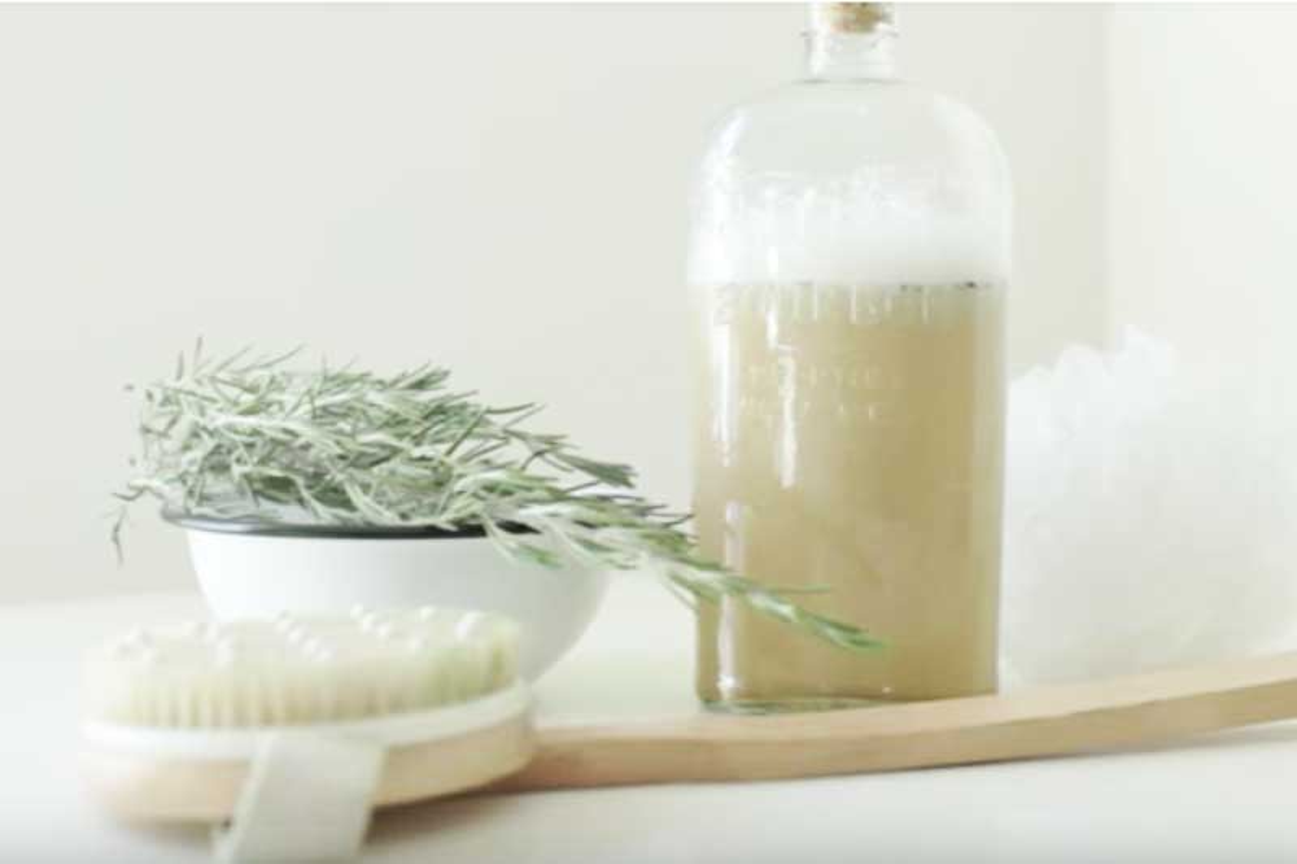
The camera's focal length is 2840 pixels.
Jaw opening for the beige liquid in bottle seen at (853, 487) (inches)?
3.9 in.
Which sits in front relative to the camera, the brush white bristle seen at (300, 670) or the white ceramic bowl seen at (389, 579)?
The brush white bristle.
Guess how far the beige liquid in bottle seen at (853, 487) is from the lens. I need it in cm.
92.6 cm.
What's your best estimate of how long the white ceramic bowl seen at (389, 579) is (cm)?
13.2 cm.
